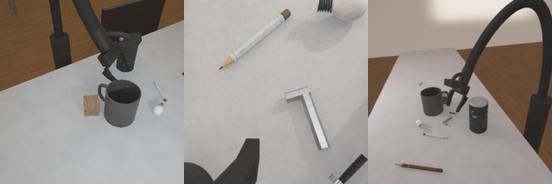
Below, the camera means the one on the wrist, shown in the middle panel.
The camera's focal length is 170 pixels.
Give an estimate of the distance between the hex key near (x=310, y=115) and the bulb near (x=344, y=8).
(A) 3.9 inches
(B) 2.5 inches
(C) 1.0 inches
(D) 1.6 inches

(A) 3.9 inches

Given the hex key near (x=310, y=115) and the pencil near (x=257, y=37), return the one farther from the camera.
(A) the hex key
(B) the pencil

(B) the pencil

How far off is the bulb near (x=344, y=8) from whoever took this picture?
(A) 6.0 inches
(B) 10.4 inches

(A) 6.0 inches

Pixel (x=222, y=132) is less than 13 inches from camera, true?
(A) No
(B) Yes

(B) Yes

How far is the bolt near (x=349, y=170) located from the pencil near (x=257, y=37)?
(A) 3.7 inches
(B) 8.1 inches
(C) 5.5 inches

(C) 5.5 inches

